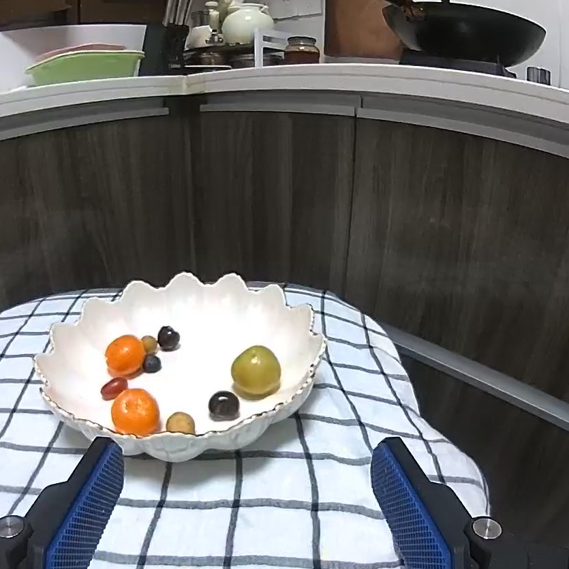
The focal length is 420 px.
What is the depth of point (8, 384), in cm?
43.0
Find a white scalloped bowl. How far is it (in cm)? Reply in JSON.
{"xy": [200, 304], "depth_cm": 51.1}
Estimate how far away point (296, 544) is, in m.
0.27
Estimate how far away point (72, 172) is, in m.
0.65
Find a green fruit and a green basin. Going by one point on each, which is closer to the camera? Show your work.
Green fruit: at (255, 371), depth: about 39.1 cm
Green basin: at (84, 65), depth: about 79.8 cm
Depths: 39.1 < 79.8
Closer to the camera: green fruit
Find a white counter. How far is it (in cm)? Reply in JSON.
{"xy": [276, 85], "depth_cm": 57.2}
